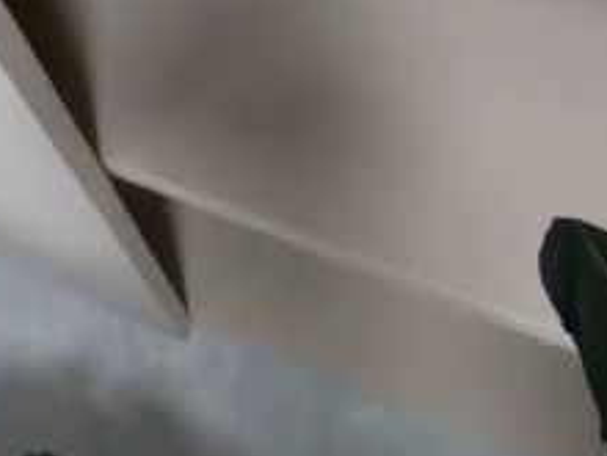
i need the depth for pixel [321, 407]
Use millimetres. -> About 803 mm.
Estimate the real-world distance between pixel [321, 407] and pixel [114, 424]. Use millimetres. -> About 194 mm.
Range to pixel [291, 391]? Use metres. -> About 0.811 m.
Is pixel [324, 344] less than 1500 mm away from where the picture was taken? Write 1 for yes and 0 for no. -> 1
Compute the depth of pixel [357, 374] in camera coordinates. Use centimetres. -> About 79.6 cm.
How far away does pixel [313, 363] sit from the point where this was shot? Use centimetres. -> About 79.8 cm.
